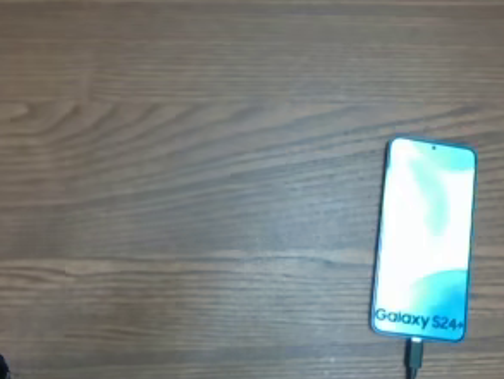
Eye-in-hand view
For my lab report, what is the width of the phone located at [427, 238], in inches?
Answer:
3.0 inches
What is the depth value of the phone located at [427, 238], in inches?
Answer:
17.6 inches
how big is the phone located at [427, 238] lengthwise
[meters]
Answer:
0.157 meters
